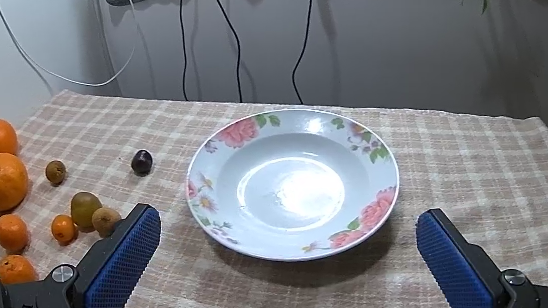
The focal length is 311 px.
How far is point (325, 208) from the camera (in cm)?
25.1
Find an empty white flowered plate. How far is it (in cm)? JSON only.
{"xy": [228, 221], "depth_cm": 22.4}
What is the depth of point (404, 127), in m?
0.35
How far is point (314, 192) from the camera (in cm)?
26.5
